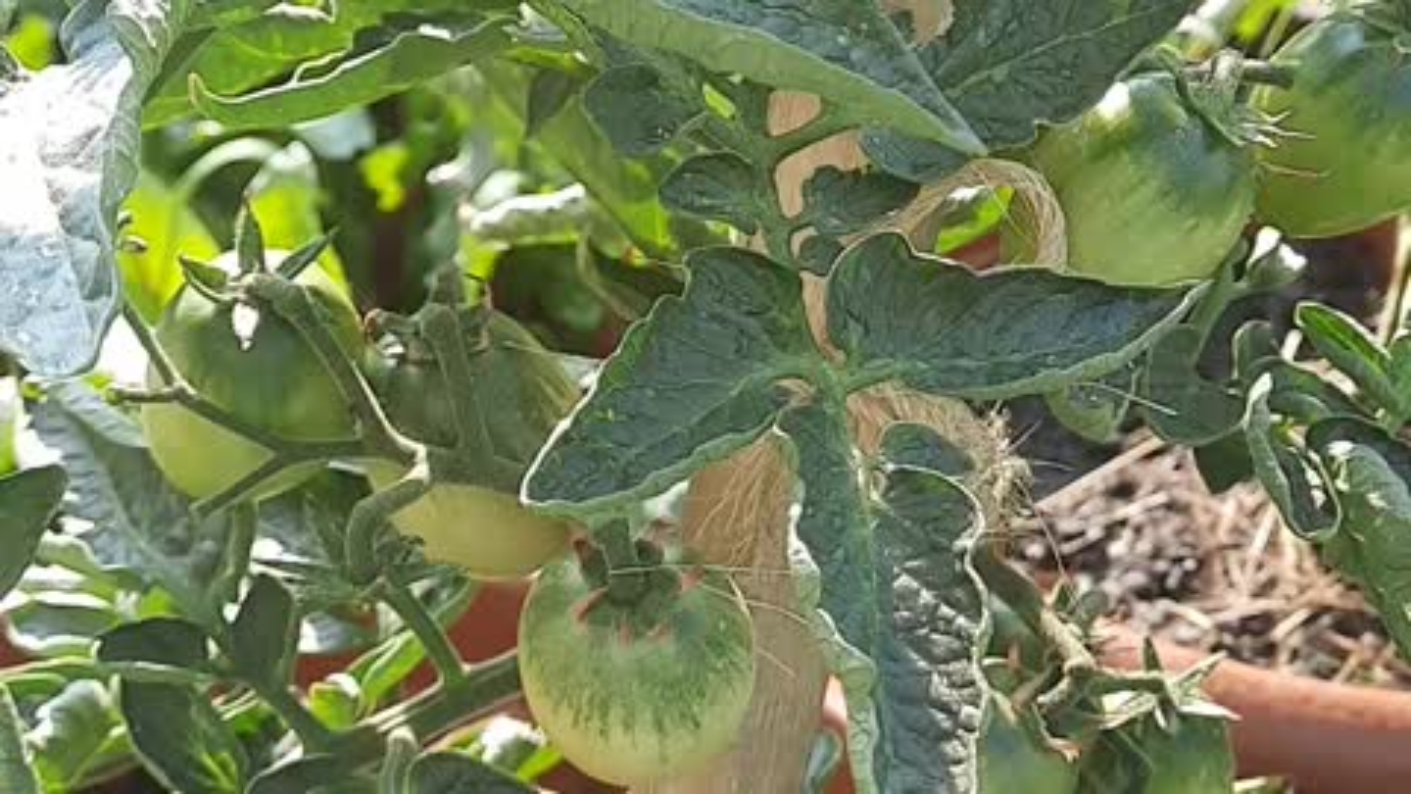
longest side of the tomato fruit at (510, 433): 0.053 meters.
distance between the tomato fruit at (510, 433) and the small green leaf at (986, 324): 0.134 meters.
